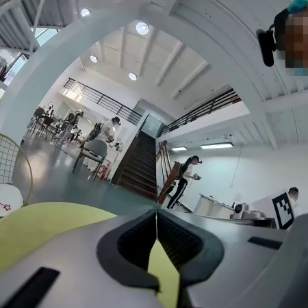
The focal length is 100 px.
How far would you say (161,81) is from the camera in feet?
20.046

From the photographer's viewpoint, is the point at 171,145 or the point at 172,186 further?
the point at 171,145

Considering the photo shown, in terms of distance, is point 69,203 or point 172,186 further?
point 172,186

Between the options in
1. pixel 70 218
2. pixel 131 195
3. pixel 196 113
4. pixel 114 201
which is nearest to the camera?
pixel 70 218

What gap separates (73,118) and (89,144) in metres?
2.742

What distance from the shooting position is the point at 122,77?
19.404 feet

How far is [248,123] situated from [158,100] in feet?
19.687

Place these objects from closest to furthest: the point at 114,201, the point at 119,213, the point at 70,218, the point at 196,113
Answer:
1. the point at 70,218
2. the point at 119,213
3. the point at 114,201
4. the point at 196,113

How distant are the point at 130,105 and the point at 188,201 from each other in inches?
252.22

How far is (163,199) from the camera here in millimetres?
2698

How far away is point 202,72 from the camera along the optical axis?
4.230m

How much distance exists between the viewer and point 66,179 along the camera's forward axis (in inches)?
50.99

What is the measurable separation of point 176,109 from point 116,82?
174.09 inches

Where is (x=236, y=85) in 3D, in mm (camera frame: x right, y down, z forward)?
(1198, -1027, 1123)

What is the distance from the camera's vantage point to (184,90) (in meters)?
5.929

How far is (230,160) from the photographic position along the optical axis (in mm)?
2639

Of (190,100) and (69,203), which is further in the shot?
(190,100)

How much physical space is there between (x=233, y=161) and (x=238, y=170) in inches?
13.93

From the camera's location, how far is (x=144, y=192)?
269.0 centimetres

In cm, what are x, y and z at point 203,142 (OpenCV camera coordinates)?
(186.2, -43.8, 366.3)

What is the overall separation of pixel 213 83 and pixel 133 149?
5.535 metres

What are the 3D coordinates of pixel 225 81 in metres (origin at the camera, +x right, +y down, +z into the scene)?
(3.558, -3.682, 4.012)

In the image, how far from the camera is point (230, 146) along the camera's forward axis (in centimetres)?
233.8
